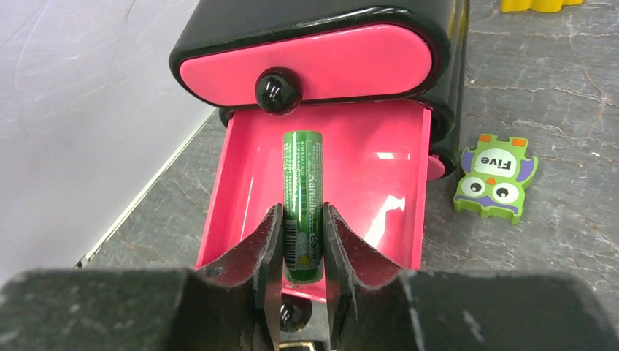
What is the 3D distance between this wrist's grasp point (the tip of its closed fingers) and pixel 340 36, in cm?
9.2

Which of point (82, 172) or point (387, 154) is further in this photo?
point (82, 172)

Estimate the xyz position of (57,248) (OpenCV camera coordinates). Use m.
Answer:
(-0.390, 0.112, 0.486)

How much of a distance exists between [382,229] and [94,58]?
1.416 feet

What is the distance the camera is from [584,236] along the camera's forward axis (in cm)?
22.6

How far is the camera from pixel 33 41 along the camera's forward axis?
36.8 cm

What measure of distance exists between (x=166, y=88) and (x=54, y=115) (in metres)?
0.150

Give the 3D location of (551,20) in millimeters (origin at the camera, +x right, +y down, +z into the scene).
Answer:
(245, -157, 315)

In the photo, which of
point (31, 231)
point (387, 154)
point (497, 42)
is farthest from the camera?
point (31, 231)

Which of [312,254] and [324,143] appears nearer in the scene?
[312,254]

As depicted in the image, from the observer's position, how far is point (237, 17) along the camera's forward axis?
7.91 inches

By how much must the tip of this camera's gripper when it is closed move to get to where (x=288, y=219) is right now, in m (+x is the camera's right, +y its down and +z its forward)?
(-0.007, 0.002, -0.011)

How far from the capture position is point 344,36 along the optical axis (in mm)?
163

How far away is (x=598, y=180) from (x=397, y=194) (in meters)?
0.157

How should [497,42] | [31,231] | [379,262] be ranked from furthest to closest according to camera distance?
[31,231] → [497,42] → [379,262]

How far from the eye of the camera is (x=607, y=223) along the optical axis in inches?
8.80

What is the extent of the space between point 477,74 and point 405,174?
0.175 metres

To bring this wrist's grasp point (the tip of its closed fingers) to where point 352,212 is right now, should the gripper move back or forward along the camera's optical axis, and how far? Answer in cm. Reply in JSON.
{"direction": "forward", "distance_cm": 8.9}

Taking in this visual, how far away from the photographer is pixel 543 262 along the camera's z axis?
0.229m

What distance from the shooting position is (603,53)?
0.279 metres

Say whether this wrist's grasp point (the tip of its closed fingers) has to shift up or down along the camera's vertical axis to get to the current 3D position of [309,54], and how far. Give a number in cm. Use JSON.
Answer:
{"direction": "up", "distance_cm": 8.6}

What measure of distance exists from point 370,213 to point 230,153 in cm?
13.2

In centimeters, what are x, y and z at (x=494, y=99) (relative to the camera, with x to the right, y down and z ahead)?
(17.9, -7.4, 30.1)

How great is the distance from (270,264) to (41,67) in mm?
463

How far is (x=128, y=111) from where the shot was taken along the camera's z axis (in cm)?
47.1

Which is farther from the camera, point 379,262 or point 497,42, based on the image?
point 497,42

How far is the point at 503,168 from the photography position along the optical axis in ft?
0.828
